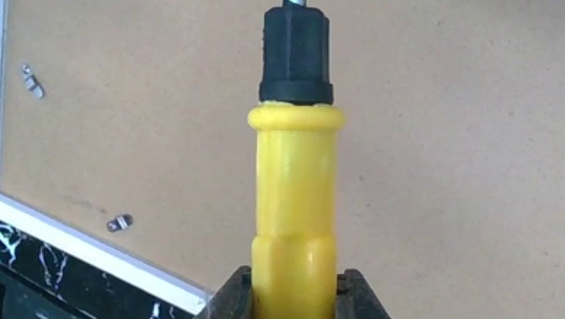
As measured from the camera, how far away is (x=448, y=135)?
0.31 metres

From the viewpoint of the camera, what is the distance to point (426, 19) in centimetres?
30.0

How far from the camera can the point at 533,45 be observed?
11.19 inches

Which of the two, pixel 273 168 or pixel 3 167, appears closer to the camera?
pixel 273 168

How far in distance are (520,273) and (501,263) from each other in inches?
0.43

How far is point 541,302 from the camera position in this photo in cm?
31.9

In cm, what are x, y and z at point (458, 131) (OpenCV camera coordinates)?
(8.8, -1.4, 31.0)

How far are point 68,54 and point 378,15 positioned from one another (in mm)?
190

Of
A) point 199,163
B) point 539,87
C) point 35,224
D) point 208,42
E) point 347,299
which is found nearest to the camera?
point 347,299

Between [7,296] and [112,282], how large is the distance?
0.368ft

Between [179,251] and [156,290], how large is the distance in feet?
0.11

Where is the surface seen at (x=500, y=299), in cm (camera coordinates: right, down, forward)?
(11.8, 7.5, 32.7)

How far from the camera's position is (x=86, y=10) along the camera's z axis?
373mm

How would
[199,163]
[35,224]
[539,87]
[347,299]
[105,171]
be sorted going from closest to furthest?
1. [347,299]
2. [539,87]
3. [199,163]
4. [105,171]
5. [35,224]

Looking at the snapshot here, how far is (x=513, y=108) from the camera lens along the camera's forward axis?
296mm

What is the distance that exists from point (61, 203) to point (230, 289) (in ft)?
1.09

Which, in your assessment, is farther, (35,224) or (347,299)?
(35,224)

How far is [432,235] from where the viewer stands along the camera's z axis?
0.33 meters

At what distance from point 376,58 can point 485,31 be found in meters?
0.05

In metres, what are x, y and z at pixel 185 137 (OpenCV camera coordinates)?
(-0.056, -0.013, 0.374)

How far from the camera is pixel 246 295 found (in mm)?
124

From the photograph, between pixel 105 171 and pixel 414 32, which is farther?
pixel 105 171

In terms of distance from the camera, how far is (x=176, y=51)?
35.9 centimetres
